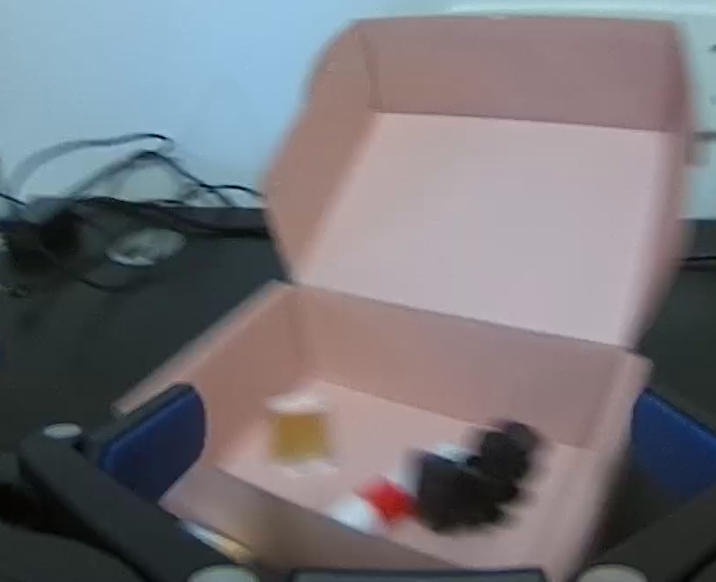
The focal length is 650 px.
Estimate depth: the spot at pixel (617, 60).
About 27.4 centimeters from the camera.
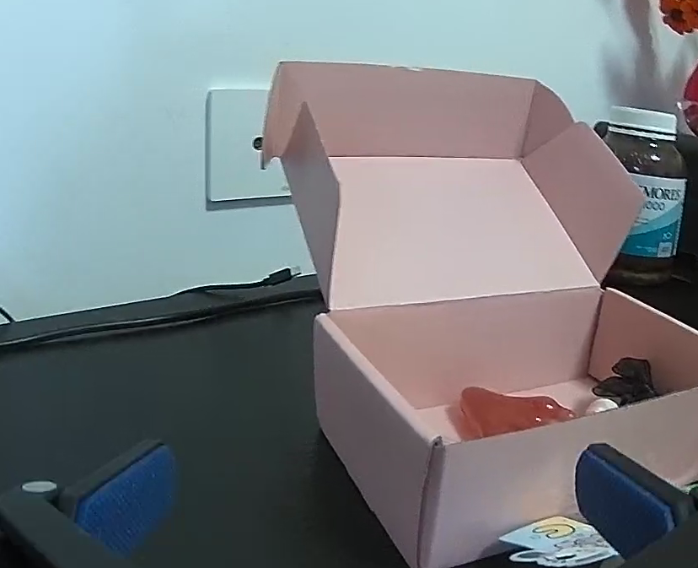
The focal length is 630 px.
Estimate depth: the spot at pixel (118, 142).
About 44.8 centimeters from the camera.
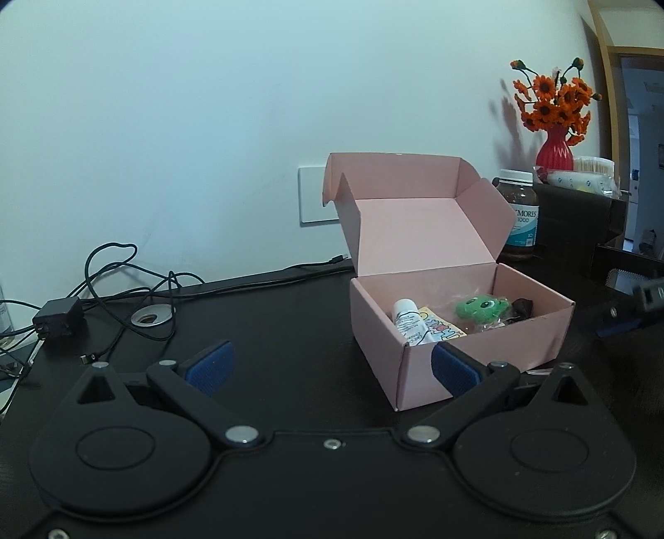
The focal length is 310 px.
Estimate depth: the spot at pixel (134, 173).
About 36.7 centimeters from the camera.
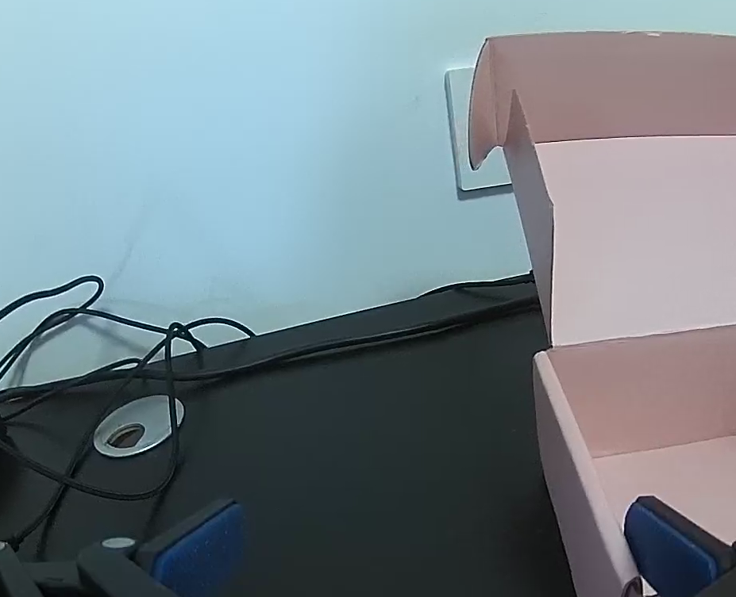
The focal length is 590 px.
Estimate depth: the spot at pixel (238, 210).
About 41.0 centimeters from the camera.
